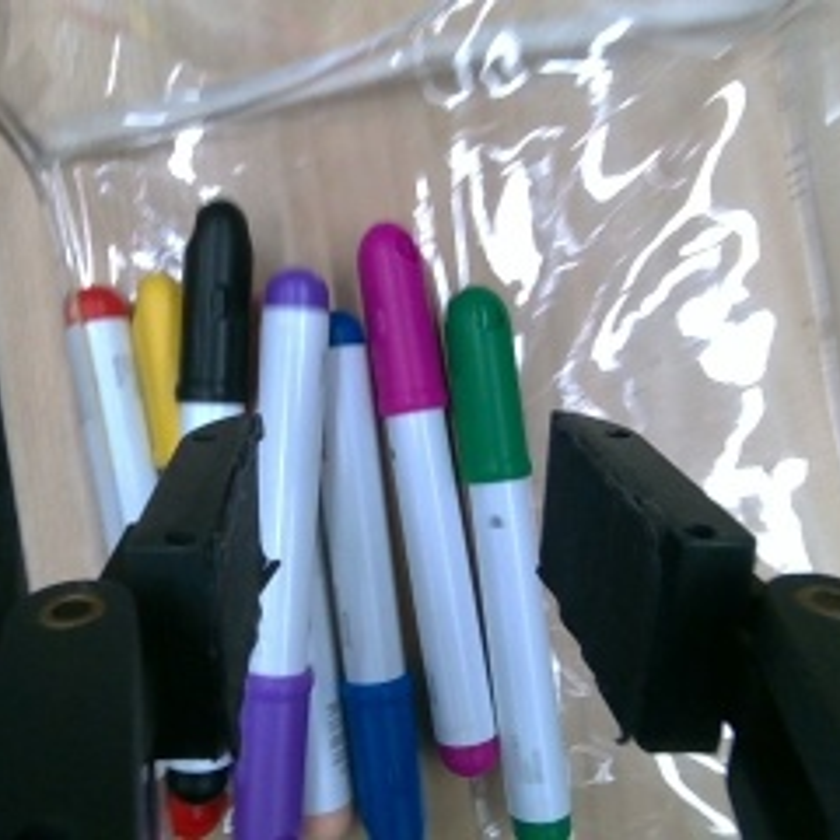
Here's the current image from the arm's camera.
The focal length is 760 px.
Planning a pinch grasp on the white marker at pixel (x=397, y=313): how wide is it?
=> 0.5 inches
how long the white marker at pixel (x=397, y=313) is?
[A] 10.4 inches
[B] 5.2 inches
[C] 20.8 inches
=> [B] 5.2 inches
